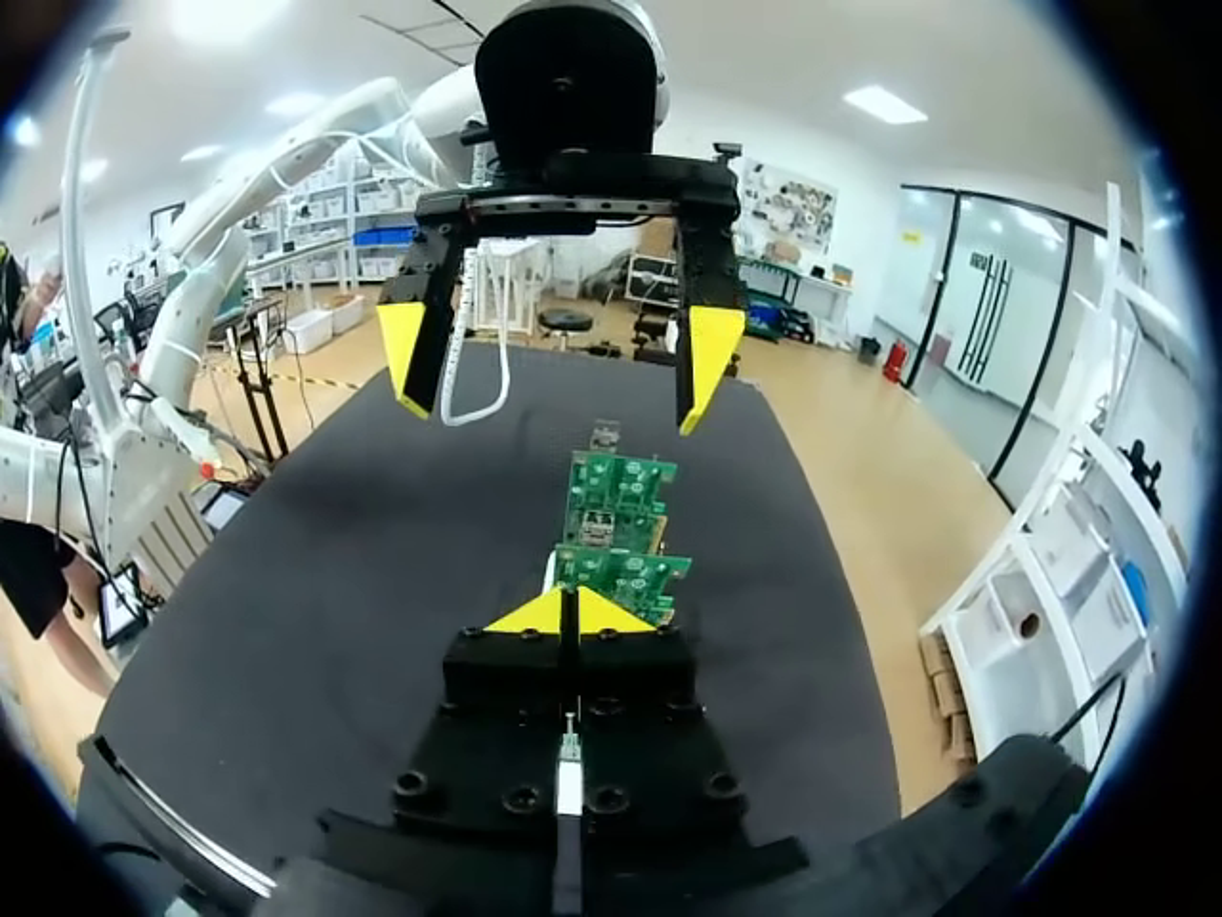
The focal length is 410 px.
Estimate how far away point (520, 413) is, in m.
0.56
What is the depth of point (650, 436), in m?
0.55
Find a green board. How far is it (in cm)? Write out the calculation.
Pixel: (625, 577)
Opposite edges: (557, 577), (663, 590)
Size in the image = sqrt((663 - 557)**2 + (590 - 577)**2) = 107 px
Real size ~ 5.4 cm
Distance from the camera = focal length * real size / size in the image = 410 * 5.4 / 107 = 20.7 cm
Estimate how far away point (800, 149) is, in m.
2.99
